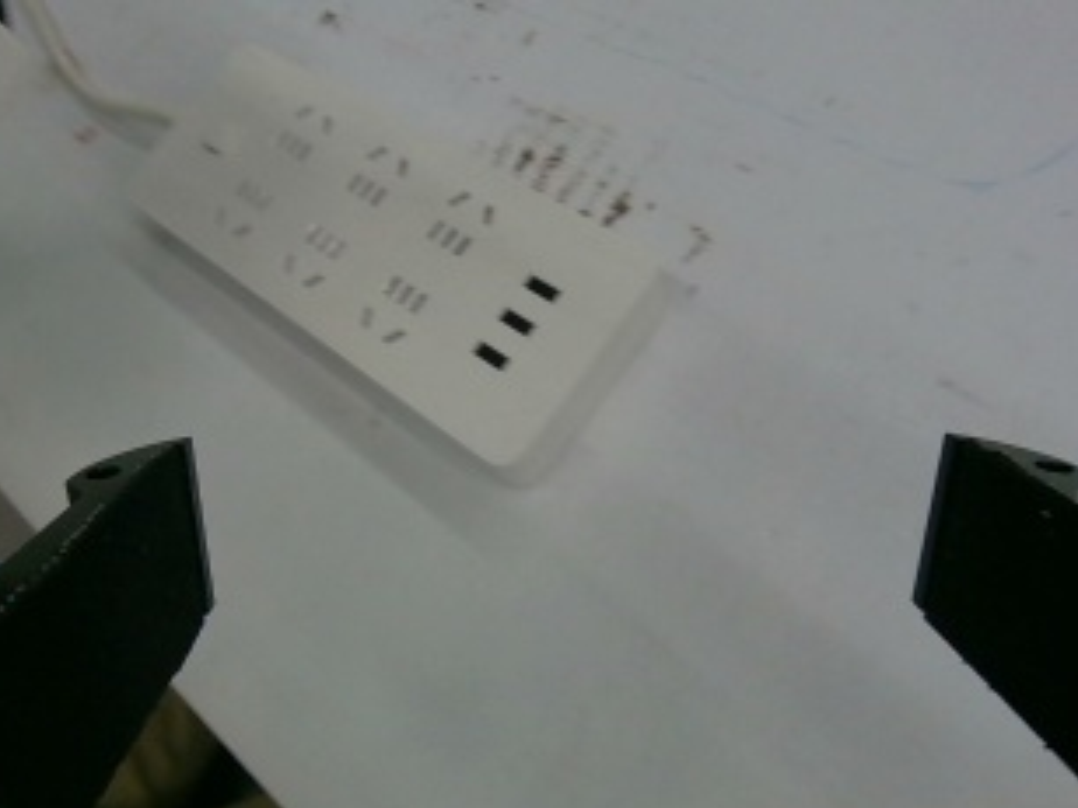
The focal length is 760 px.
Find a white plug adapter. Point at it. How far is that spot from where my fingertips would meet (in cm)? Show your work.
Where the fingertips would meet: pixel (538, 463), depth ≈ 11.2 cm
White plug adapter: pixel (488, 306), depth ≈ 25.3 cm
Forward = object depth - fingertip depth = 25.3 - 11.2 = 14.1 cm
Right of the fingertips ≈ -0.6 cm
Down from the fingertips ≈ -4.4 cm
Total distance = sqrt(forward^2 + right^2 + down^2) = sqrt(14.1^2 + (-0.6)^2 + (-4.4)^2) = 14.8 cm
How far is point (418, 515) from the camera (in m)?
0.268
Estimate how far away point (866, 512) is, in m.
0.229
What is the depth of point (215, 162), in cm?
30.7
